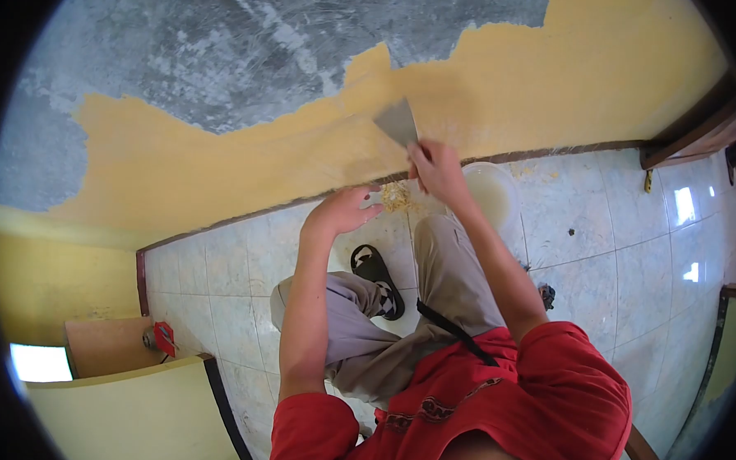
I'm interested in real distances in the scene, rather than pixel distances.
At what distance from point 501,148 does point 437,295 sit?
19.09 inches

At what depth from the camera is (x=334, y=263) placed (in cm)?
97.3

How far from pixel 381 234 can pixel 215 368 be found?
1.428 meters

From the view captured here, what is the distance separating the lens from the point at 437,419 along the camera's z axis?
9.61 inches

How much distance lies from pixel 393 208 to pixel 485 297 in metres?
0.505

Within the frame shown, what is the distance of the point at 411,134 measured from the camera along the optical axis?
39.2 centimetres

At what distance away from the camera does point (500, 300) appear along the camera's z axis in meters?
0.374

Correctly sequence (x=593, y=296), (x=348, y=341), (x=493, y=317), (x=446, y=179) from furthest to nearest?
(x=593, y=296), (x=493, y=317), (x=348, y=341), (x=446, y=179)

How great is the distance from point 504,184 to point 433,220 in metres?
0.237

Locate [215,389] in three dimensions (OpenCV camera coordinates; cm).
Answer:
(-101.4, 104.4, 118.6)

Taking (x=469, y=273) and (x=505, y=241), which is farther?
(x=505, y=241)

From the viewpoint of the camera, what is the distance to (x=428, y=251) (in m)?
0.594

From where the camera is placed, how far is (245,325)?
1.169 m

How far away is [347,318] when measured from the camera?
1.510ft

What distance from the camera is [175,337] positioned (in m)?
1.543

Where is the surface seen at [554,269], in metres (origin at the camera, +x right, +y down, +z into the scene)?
(0.649, 0.140, 0.698)

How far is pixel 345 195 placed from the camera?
41.2 centimetres

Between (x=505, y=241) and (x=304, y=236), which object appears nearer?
(x=304, y=236)

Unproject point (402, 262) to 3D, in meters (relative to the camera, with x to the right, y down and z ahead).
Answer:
(0.124, 0.115, 0.894)

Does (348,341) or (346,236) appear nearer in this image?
(348,341)

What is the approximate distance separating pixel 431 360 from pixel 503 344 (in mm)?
160

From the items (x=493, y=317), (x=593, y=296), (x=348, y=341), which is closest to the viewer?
(x=348, y=341)

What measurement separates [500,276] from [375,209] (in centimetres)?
23.6
